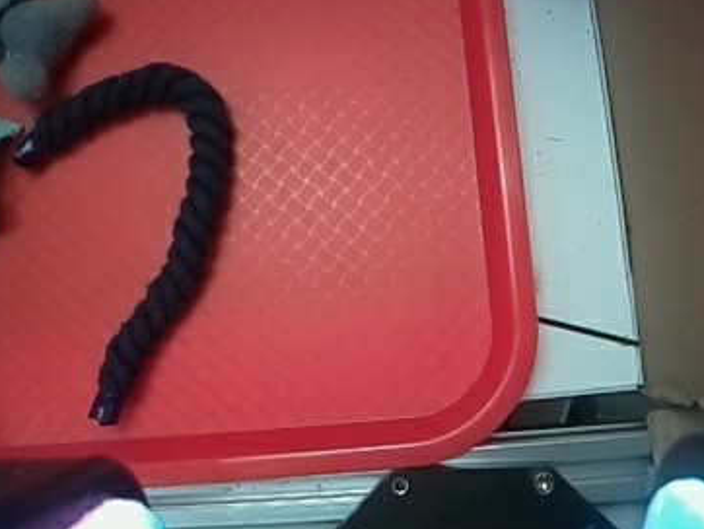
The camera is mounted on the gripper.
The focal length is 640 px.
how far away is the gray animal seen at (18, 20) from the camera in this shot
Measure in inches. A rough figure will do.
11 in
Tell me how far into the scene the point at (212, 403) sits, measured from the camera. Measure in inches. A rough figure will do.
11 in
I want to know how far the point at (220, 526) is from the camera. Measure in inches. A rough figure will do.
11 in
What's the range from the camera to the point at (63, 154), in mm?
301 mm
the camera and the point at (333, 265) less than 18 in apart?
yes
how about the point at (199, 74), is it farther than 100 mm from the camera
yes
